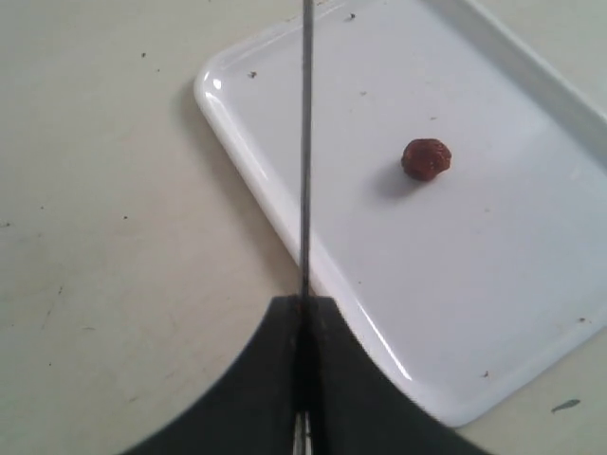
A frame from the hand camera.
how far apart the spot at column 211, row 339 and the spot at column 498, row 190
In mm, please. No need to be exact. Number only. 178
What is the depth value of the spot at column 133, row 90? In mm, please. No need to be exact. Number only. 324
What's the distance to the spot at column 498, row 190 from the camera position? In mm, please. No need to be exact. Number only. 265
